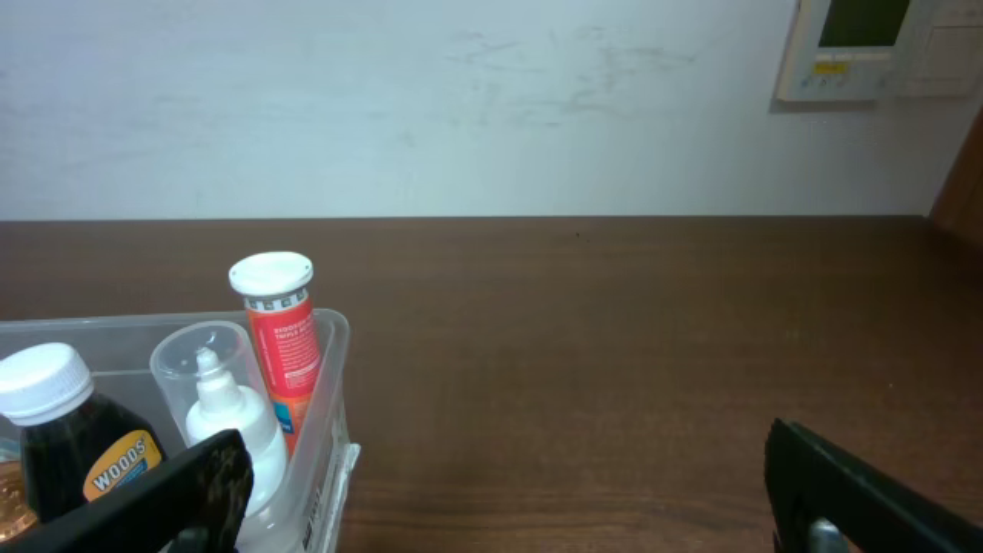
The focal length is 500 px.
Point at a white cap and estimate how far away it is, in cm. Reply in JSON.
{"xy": [46, 378], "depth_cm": 19.7}
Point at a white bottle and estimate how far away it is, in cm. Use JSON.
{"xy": [231, 406], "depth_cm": 17.4}
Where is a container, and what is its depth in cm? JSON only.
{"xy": [292, 527], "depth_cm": 17.6}
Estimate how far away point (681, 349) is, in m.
0.395
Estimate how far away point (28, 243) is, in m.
0.571
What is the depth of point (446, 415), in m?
0.335
